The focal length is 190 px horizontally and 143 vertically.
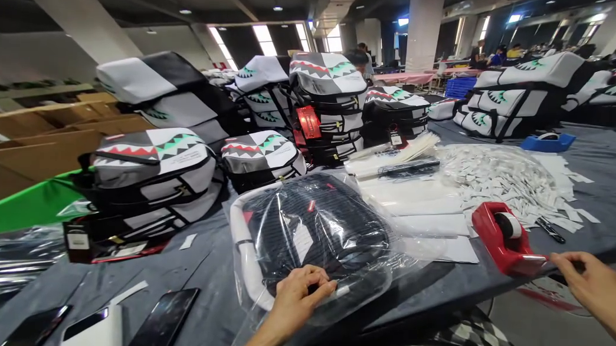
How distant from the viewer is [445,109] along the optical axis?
116.0cm

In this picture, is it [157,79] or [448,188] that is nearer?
[448,188]

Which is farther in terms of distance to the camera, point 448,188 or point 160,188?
point 160,188

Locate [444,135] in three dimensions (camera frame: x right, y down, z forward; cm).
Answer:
(86.0, -33.4, 100.5)

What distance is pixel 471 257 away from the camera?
355mm

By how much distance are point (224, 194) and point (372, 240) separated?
73.0cm

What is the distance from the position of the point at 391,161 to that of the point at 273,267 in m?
0.660

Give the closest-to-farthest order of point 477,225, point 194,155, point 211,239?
point 477,225 → point 211,239 → point 194,155

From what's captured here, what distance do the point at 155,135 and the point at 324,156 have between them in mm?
696

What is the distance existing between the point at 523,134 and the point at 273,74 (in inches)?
59.39

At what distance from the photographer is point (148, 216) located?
726mm

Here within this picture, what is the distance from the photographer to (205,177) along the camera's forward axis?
859 mm

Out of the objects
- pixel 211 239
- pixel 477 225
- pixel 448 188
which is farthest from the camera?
pixel 211 239

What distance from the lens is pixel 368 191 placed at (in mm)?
662

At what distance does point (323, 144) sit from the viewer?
91.7 centimetres

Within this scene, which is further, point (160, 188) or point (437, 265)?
point (160, 188)

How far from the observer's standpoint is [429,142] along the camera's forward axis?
0.754 m

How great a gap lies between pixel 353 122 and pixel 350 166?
0.959 feet

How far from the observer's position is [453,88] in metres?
4.300

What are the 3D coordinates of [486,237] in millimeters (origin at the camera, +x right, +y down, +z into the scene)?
(462, 230, 374)

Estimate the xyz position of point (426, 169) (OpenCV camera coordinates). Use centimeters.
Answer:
(49.6, -1.9, 68.4)

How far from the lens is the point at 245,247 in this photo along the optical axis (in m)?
0.492

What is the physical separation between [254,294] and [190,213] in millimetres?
519
